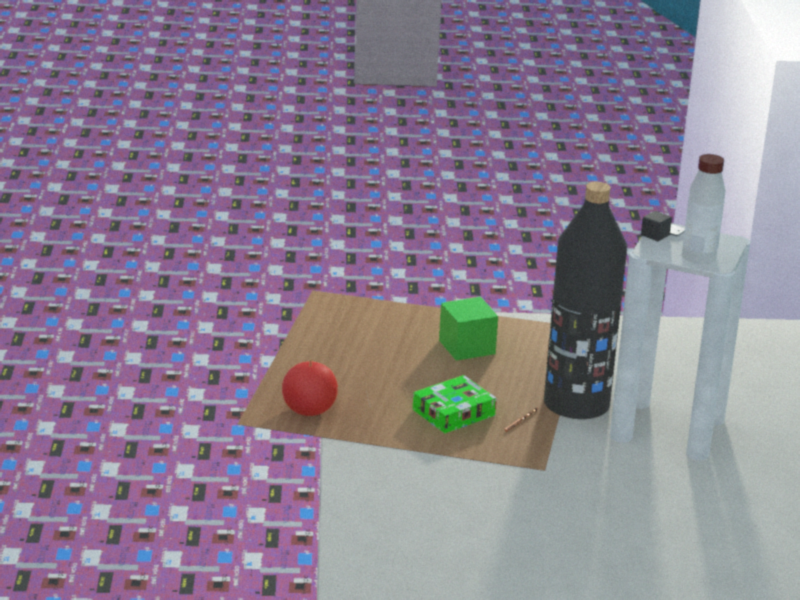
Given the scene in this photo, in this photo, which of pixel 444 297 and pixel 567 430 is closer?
pixel 567 430

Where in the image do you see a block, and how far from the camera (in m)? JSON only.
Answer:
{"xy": [468, 328], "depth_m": 2.504}

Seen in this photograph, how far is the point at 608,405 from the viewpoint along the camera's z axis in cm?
241.6

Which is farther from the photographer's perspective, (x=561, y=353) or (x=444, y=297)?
(x=444, y=297)

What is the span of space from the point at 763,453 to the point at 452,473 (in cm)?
40.3

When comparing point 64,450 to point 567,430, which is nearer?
point 567,430

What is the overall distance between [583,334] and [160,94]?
361.7cm

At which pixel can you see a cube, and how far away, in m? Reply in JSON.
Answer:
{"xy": [656, 226], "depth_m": 2.269}

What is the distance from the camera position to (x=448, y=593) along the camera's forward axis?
2059mm

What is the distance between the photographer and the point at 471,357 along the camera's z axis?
8.293ft

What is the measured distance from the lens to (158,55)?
6.057m

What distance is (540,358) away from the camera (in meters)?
2.536

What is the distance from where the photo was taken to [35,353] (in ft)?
14.100

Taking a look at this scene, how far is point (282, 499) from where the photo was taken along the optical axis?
12.493ft

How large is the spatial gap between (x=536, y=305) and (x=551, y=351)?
223.3 cm

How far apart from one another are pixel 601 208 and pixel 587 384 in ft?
0.779

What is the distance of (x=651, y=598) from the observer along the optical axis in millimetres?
2066

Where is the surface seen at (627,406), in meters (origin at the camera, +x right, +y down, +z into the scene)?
(0.287, 0.134, 2.330)

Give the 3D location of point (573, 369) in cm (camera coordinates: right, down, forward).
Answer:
(22.2, 8.9, 236.6)
